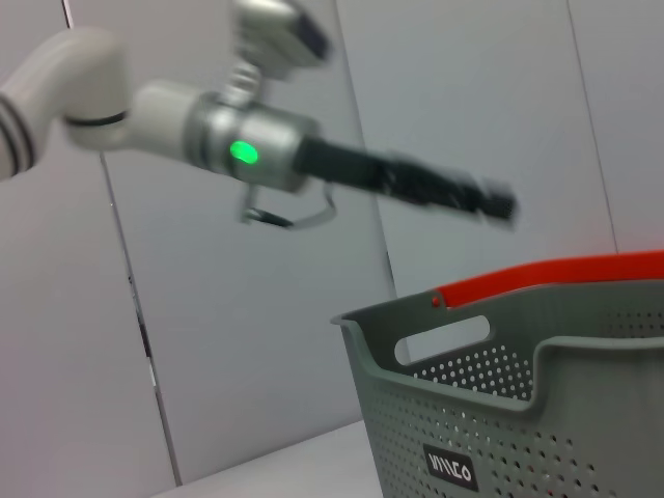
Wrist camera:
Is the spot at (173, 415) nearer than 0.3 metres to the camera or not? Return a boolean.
false
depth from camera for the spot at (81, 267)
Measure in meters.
0.777
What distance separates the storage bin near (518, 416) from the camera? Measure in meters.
0.332
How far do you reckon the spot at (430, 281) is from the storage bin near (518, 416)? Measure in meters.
0.527
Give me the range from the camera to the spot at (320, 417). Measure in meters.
0.886
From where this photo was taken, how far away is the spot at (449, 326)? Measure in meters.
0.849
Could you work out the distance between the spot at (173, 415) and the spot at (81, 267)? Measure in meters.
0.221
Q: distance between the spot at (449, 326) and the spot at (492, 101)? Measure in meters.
0.311
